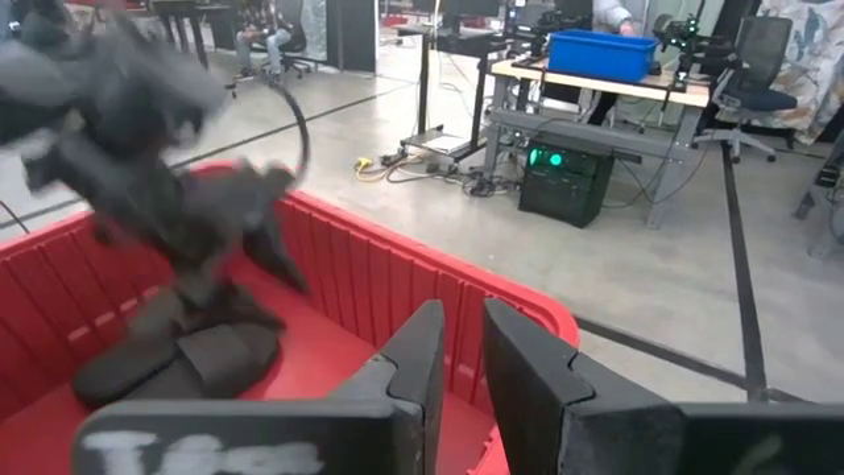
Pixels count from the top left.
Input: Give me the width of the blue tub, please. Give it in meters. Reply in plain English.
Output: About 0.29 m across.
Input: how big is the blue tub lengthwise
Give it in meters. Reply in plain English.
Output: 0.62 m, roughly.
